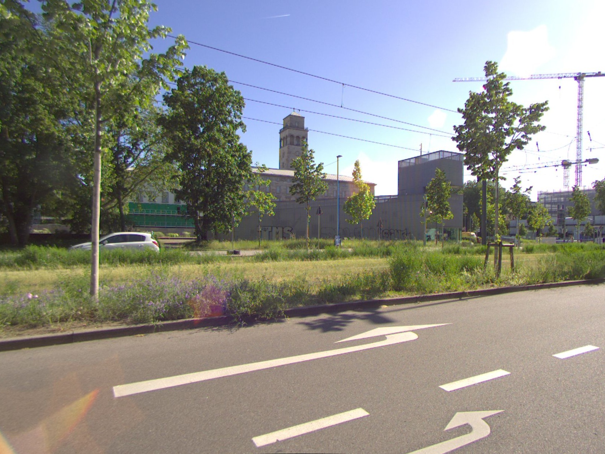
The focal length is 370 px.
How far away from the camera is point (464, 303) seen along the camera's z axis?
285 inches

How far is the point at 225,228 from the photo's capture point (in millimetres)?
35606

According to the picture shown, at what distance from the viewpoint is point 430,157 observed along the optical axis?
56.0 metres

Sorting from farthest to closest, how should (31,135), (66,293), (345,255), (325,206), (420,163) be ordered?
(420,163) > (325,206) > (31,135) > (345,255) > (66,293)

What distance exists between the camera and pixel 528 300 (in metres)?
7.74

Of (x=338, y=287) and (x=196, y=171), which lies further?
(x=196, y=171)

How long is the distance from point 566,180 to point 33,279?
42.8 m

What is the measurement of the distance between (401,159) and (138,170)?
4048 cm

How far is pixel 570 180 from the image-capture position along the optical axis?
119 feet

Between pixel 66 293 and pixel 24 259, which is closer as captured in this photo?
pixel 66 293

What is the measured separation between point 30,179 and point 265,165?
1808cm

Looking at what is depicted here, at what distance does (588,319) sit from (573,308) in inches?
41.0

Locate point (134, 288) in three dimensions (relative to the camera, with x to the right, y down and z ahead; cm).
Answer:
(-259, 91, 576)

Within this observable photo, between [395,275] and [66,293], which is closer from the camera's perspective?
[66,293]

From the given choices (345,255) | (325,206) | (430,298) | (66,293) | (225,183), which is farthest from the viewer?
(325,206)

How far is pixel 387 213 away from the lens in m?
50.3

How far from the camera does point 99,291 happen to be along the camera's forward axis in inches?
221

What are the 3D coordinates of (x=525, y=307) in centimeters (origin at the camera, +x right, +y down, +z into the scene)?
(420, 145, 697)

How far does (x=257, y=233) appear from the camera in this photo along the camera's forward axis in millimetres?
42217

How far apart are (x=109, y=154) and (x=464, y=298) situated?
14.8 m

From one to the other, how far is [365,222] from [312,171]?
2921 centimetres

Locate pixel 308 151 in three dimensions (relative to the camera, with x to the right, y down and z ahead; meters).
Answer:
(0.34, -3.95, 20.27)

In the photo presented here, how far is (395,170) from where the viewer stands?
206 ft
